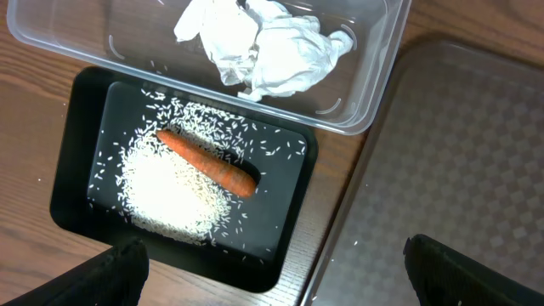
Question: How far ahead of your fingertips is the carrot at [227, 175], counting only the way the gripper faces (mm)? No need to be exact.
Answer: 188

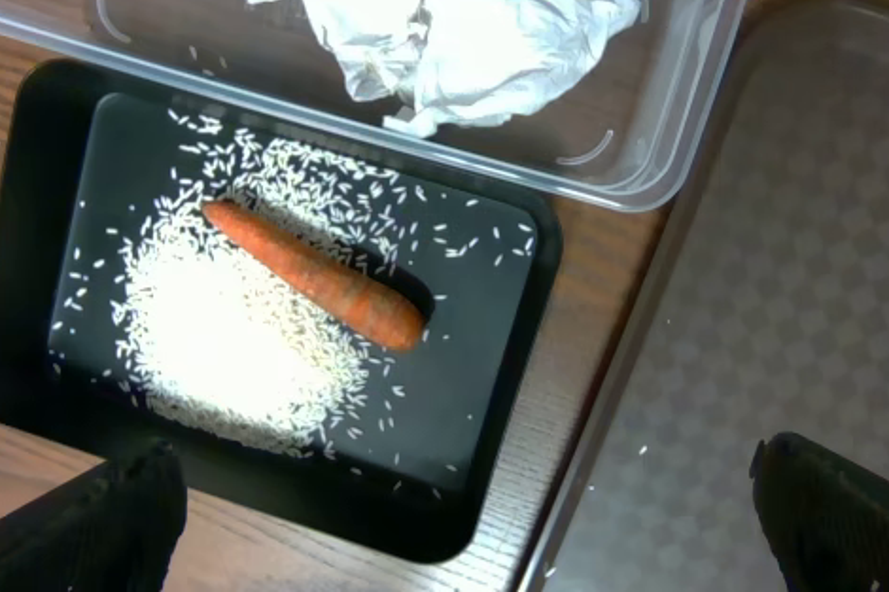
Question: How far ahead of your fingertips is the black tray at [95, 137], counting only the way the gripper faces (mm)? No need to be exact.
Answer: 255

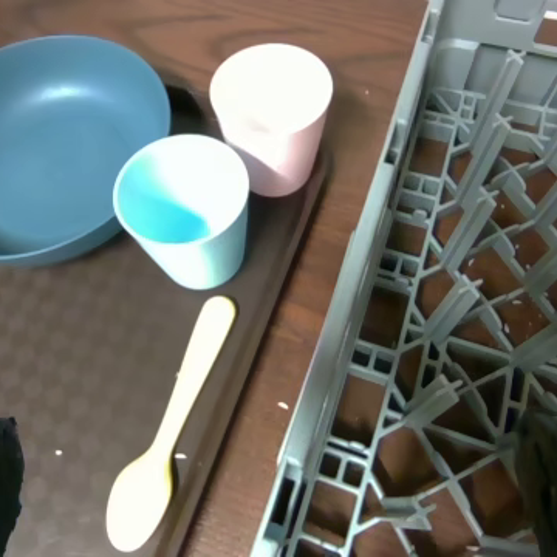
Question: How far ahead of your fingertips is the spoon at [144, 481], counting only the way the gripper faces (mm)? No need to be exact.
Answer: 143

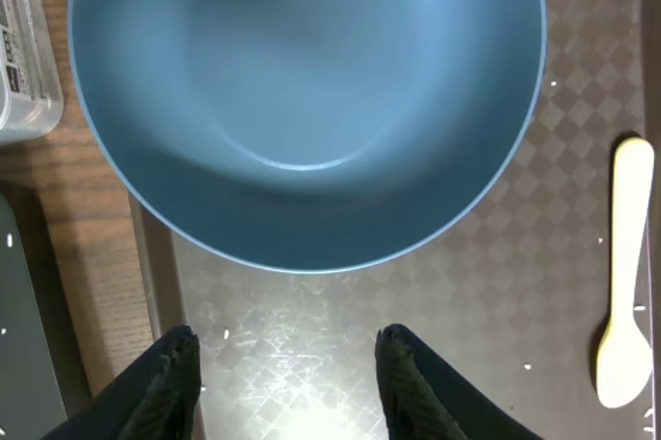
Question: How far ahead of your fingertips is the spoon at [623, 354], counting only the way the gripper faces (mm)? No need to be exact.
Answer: 125

